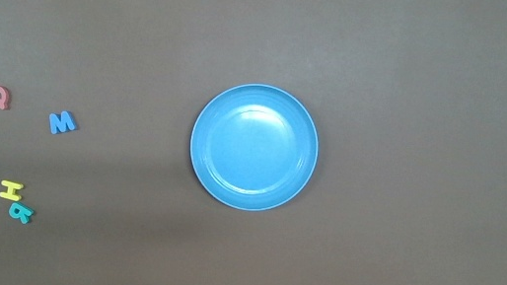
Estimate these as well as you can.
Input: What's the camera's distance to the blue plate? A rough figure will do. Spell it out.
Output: sixty-one centimetres
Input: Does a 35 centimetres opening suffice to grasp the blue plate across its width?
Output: yes
